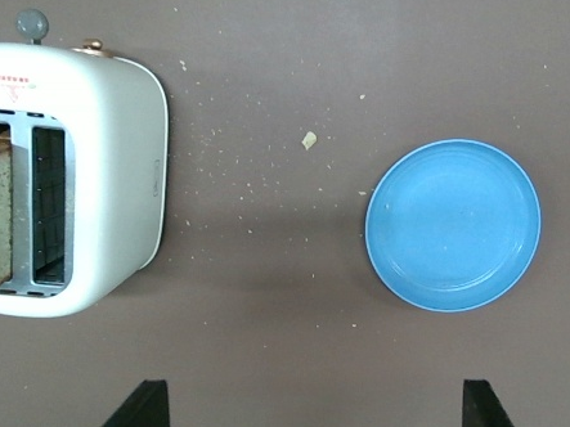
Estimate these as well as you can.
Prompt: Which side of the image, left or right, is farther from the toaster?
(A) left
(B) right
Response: (B) right

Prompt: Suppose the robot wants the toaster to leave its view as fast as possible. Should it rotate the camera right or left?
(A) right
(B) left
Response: (A) right

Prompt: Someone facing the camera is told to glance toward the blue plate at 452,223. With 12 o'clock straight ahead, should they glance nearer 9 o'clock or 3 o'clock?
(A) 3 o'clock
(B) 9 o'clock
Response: (B) 9 o'clock

